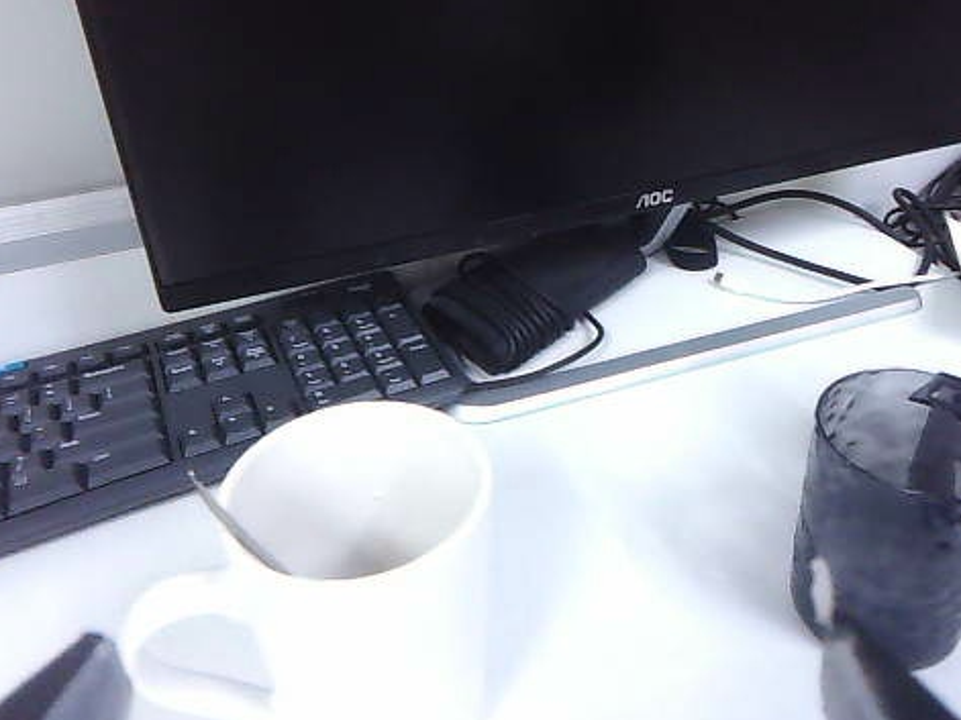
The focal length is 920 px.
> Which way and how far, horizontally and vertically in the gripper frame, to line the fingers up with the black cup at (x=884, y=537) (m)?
right 0.127 m, down 0.165 m
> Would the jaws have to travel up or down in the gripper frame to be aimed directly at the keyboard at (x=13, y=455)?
down
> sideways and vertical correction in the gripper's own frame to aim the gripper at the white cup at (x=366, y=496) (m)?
left 0.062 m, down 0.157 m
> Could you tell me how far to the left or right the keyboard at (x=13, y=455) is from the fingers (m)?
left 0.255 m
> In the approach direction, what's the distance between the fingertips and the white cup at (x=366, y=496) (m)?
about 0.196 m
